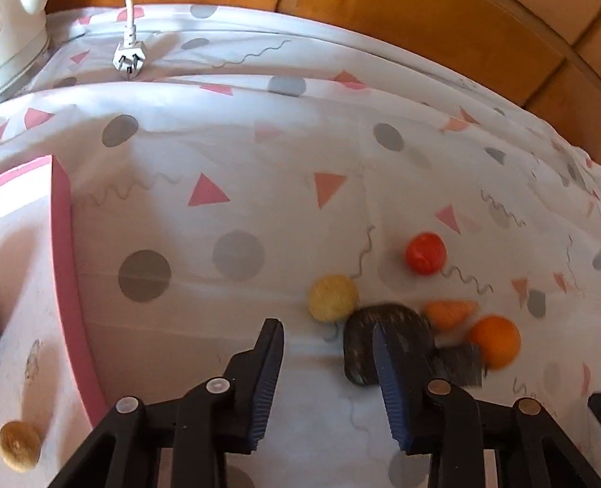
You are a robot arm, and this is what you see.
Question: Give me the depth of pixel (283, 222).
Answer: about 0.190 m

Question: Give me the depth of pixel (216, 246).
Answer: about 0.172 m

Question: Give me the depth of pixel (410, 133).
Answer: about 0.255 m

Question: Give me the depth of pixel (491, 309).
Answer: about 0.199 m

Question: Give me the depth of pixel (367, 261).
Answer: about 0.193 m

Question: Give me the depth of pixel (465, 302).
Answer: about 0.187 m

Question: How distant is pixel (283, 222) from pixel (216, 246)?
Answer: about 0.045 m

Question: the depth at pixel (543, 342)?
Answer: about 0.196 m

